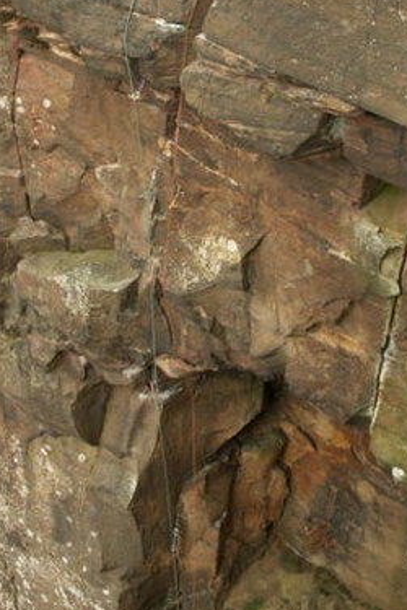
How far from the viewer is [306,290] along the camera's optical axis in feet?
23.9

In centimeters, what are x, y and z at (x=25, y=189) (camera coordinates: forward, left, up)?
(885, 150, 98)

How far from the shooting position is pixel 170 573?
32.0 feet

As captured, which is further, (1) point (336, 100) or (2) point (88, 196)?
(2) point (88, 196)

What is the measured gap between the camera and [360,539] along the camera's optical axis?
9.15 m

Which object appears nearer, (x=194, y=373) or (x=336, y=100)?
(x=336, y=100)

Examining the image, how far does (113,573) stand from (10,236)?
308cm

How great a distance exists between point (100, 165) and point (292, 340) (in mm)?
2126

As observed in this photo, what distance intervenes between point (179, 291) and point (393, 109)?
256 centimetres

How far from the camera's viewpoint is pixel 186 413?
888 centimetres

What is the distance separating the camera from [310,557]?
9.74m

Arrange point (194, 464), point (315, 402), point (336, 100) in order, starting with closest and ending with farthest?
1. point (336, 100)
2. point (315, 402)
3. point (194, 464)

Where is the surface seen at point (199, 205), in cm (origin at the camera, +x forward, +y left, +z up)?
(764, 3, 73)

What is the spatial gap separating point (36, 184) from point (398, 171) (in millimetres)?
3573

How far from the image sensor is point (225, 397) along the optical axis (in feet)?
29.7

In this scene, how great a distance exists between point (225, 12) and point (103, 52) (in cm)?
112

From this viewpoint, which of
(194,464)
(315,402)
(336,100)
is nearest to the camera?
(336,100)

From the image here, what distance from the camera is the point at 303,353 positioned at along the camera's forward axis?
7590mm

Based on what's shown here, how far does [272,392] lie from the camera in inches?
369

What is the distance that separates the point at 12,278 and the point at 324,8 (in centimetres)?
429

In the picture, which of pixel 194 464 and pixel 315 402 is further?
pixel 194 464

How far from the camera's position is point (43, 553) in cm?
995

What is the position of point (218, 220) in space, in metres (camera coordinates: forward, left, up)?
(7.58, -0.11, 0.62)
